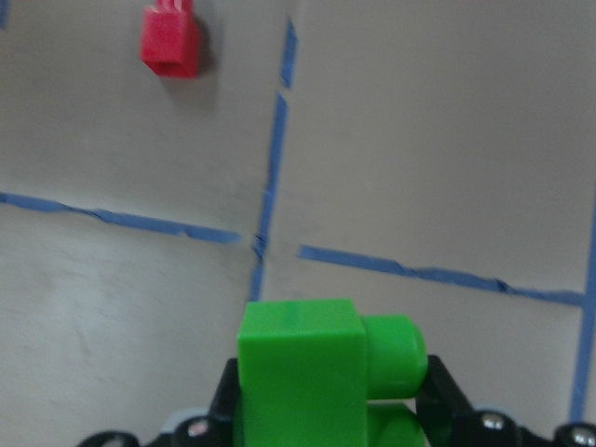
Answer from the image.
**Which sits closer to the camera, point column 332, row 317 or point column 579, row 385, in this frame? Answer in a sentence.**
It's point column 332, row 317.

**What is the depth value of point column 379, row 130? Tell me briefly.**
32.4 cm.

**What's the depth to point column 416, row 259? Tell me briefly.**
31.9 cm.

